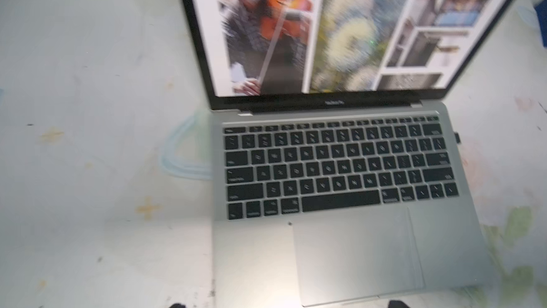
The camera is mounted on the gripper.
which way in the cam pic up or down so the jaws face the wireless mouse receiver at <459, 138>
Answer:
up
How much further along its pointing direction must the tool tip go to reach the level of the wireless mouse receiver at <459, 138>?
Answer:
21.5cm
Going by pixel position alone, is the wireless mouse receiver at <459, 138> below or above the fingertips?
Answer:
above
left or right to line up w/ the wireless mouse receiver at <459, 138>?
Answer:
right
